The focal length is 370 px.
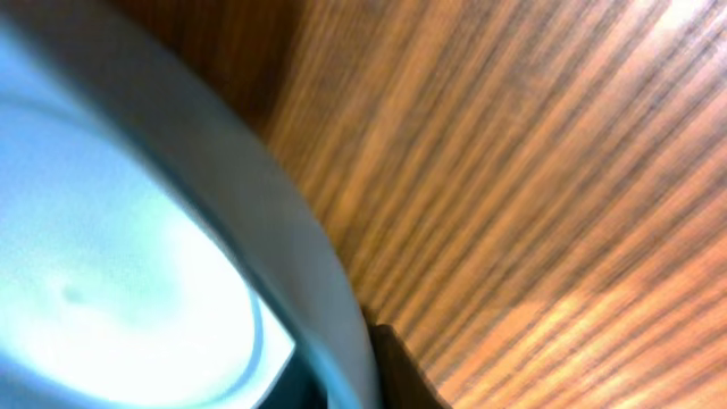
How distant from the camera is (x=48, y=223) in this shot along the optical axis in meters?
0.099

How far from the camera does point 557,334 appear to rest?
0.099m

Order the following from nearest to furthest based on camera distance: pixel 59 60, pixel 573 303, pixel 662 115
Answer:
1. pixel 59 60
2. pixel 662 115
3. pixel 573 303

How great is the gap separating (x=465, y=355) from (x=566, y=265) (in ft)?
0.131

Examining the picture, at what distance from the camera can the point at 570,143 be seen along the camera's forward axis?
0.075 m

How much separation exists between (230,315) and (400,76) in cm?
7.9

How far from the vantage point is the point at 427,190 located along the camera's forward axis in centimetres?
8.4

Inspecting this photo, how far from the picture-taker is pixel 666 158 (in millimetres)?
73

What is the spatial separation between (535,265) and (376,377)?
0.156ft

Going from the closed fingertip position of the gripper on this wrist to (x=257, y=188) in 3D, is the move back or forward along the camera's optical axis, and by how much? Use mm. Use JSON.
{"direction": "back", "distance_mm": 32}

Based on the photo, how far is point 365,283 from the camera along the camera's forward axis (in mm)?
100

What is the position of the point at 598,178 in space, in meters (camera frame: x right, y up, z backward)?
(0.050, 0.005, -0.077)

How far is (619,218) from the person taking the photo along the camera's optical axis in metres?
0.080

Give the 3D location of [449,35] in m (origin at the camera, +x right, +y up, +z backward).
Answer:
(0.017, 0.031, -0.068)

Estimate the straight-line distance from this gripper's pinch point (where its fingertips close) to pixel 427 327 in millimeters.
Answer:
21

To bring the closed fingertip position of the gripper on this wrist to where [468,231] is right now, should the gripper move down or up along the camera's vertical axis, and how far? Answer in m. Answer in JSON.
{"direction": "up", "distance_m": 0.028}

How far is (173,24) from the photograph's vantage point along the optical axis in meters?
0.075

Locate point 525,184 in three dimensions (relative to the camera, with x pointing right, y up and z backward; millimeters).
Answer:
(36, 4, -80)

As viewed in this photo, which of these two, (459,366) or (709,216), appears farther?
(459,366)

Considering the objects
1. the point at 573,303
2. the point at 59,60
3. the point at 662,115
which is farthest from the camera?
the point at 573,303

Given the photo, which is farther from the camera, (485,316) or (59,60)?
(485,316)

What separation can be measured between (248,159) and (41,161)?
6.3cm

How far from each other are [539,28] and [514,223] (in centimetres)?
4.1

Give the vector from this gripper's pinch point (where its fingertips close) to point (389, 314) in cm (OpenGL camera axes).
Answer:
(0.8, 0.4, -0.9)

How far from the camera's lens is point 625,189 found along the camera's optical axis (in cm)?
7.7

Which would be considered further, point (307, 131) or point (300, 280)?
point (307, 131)

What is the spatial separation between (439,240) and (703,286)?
0.204ft
